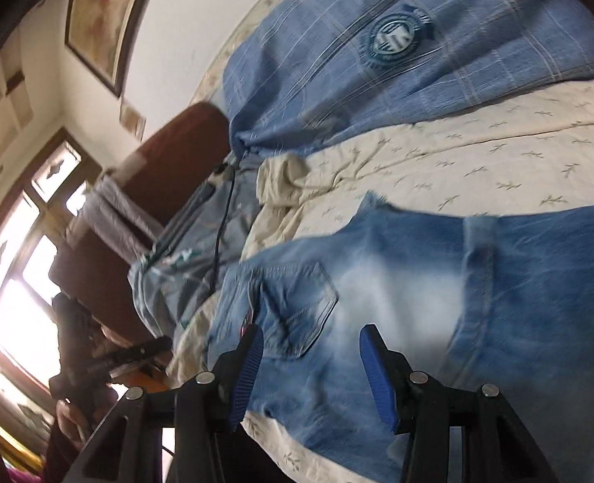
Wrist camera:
Question: Please tell me the depth of the point at (426, 131) as seen from the camera. I need it in mm. Roughly is fine.
Answer: approximately 334 millimetres

Question: Please tell me the depth of the point at (281, 212) as seen from the camera. I need it in mm. Roughly is fine.
Answer: approximately 515 millimetres

Question: Please tell me the depth of the point at (368, 125) as seen from the camera. I need it in mm. Roughly is fine.
Answer: approximately 432 millimetres

Question: Please tell me the depth of the point at (427, 117) as seen from the camera. I need it in mm. Roughly is fine.
Answer: approximately 338 millimetres

Question: Please tell me the depth of the point at (335, 173) as seen from the camera. I need it in mm. Roughly is fine.
Answer: approximately 463 millimetres

Question: Please tell me the depth of the point at (345, 203) as seen from the camera. I need it in mm. Roughly is fine.
Answer: approximately 388 millimetres

Question: What distance separates the point at (199, 392) from the camera? I need it in mm. Roughly is fine.
Answer: approximately 66 millimetres

